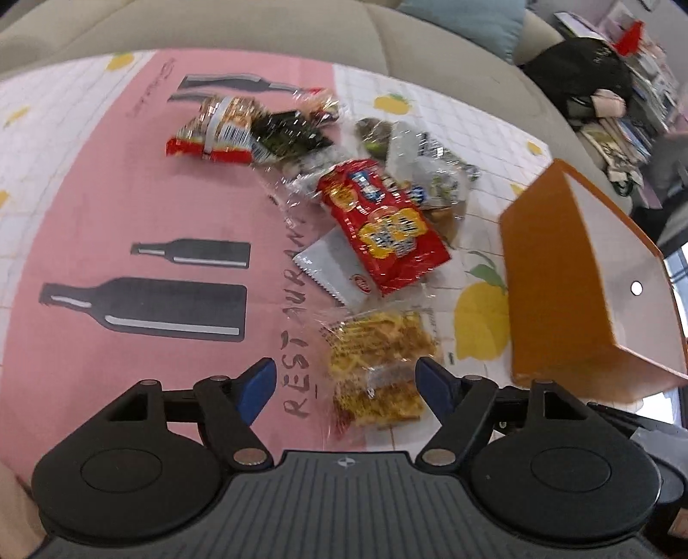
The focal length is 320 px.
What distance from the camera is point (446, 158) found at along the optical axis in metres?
0.284

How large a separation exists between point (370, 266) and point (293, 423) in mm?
122

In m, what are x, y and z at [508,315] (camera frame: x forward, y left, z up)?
(0.299, -0.167, -0.028)

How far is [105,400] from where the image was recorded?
162mm

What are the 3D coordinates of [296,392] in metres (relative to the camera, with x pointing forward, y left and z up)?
(0.208, 0.034, -0.071)

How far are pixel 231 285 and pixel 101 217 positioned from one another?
0.462 ft

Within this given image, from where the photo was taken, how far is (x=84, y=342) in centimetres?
17.0

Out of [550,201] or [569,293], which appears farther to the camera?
[550,201]

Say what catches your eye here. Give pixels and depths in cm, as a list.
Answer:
- red crisp bag [382,224]: 24.9 cm
- silver sachet [331,267]: 25.5 cm
- orange box [589,280]: 20.4 cm

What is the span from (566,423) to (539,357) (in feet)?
0.696

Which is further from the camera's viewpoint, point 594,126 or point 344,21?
point 594,126

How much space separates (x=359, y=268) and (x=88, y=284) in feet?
0.728

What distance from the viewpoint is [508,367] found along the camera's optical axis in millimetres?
271

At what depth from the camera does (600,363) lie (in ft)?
0.625

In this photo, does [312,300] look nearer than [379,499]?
No

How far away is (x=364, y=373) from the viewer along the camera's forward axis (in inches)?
7.78

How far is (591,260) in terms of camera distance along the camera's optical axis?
205 millimetres

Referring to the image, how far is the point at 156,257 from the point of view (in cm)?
21.7
